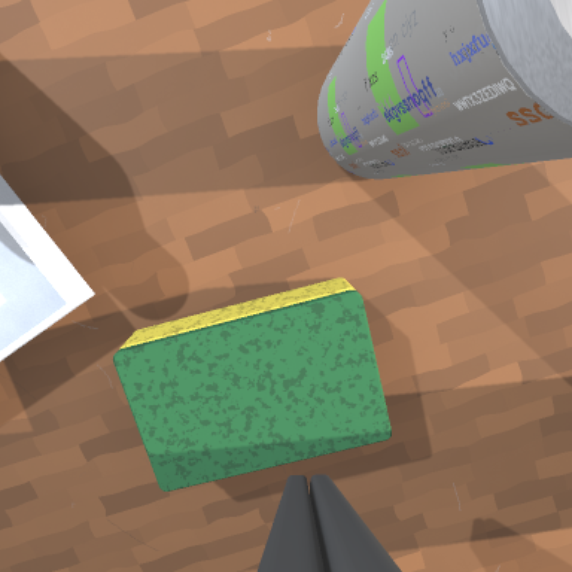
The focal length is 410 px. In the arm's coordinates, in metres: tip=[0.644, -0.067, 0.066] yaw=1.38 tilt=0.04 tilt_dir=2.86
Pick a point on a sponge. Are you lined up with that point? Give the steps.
Sponge: at (255, 385)
Going straight down, the gripper lands at: (289, 382)
Error right in the picture ≈ -0.014 m
Error up in the picture ≈ -0.001 m
Picture right, in the arm's axes = (cos(yaw), sin(yaw)) = (cos(1.38), sin(1.38)) = (0.190, 0.982)
Picture up, in the arm's axes = (-sin(yaw), cos(yaw)) = (-0.982, 0.190)
Move = error right * picture right + error up * picture up = -0.014 * (0.190, 0.982) + (-0.001) * (-0.982, 0.190) = (-0.002, -0.014) m
Target = tip + move = (0.644, -0.067) + (-0.002, -0.014) = (0.642, -0.081) m
Length of the move = sqrt((-0.002)^2 + (-0.014)^2) = 0.014 m
Lined up (within 0.02 m)? 0.014 < 0.02, so yes
